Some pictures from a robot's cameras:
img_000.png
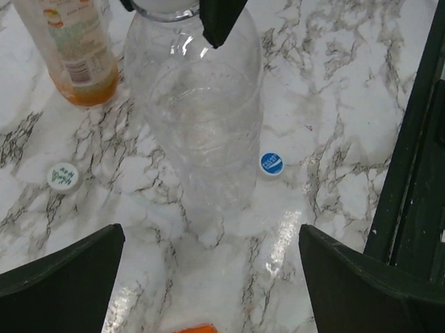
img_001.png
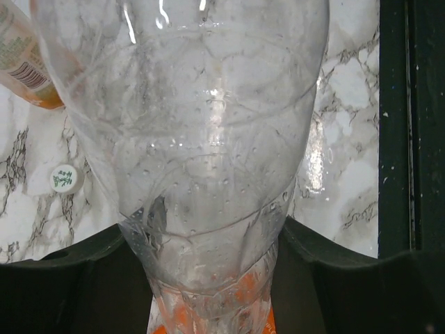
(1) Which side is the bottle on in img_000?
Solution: left
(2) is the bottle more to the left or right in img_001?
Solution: left
